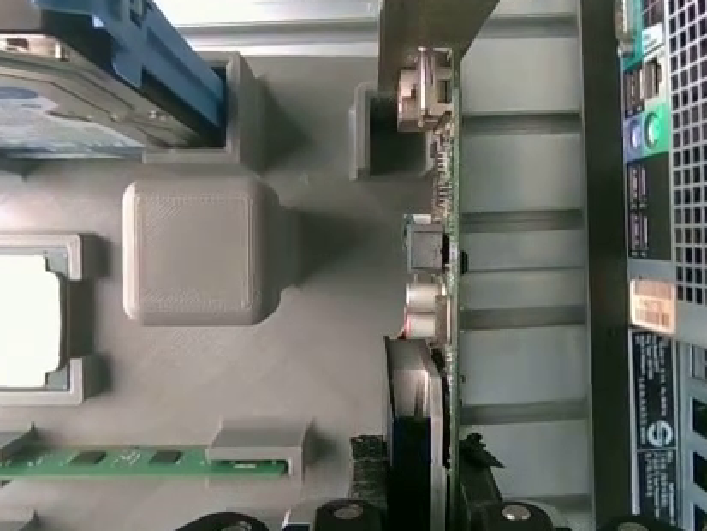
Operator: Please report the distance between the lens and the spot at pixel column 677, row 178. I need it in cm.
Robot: Somewhere near 21.6 cm.
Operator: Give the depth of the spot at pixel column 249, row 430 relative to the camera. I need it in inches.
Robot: Maybe 10.8 in.
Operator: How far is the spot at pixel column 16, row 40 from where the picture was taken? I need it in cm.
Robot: 12.3 cm from the camera.
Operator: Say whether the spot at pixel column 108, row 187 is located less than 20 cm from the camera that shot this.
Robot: No.
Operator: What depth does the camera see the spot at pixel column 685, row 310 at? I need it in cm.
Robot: I'd say 21.2 cm.
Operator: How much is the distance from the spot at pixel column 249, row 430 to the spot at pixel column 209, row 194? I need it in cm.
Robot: roughly 16.3 cm
